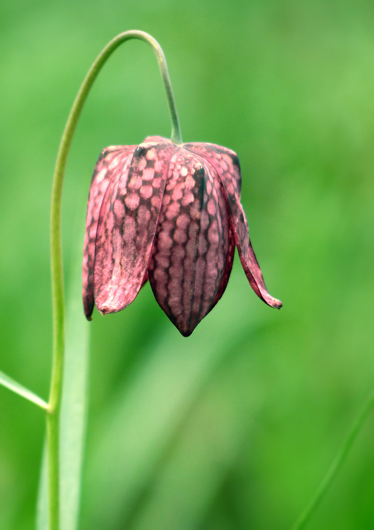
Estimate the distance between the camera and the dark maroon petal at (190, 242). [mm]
175
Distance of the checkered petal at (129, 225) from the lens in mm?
177
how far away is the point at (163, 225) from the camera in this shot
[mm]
176
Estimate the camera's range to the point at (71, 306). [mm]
217
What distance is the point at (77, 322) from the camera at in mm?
214
